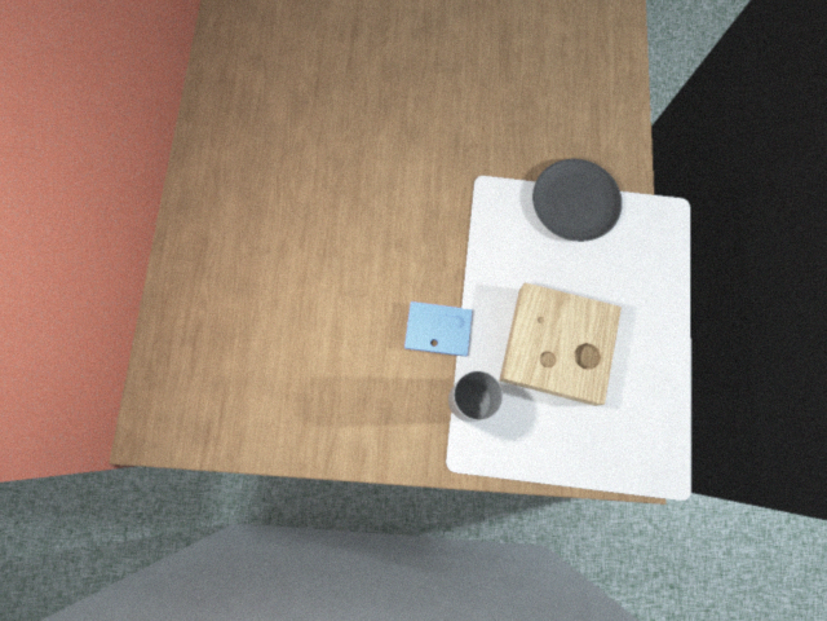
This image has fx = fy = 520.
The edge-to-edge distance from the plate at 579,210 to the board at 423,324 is 0.228 meters.
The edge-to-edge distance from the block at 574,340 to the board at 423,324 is 0.070 meters.
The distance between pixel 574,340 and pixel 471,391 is 0.211 meters.
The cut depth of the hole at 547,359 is 0.012 meters.
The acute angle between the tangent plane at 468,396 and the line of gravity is 90 degrees.
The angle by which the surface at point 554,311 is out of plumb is 90 degrees.
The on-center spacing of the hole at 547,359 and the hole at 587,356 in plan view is 0.073 meters.
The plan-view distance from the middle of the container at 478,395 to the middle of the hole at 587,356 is 0.225 meters.
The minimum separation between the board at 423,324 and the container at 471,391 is 0.043 meters.
